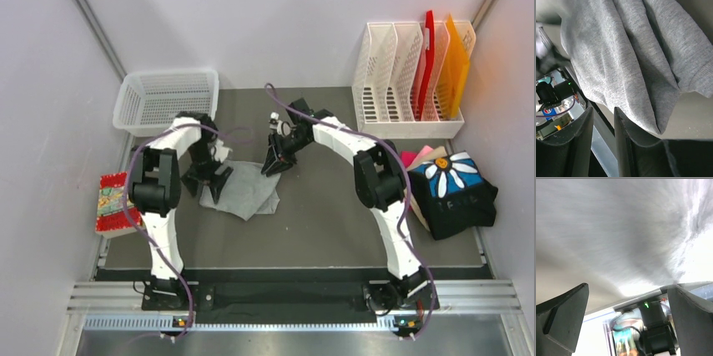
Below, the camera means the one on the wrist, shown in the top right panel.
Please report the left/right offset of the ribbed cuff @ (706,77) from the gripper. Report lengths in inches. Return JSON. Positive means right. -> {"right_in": 3.1}
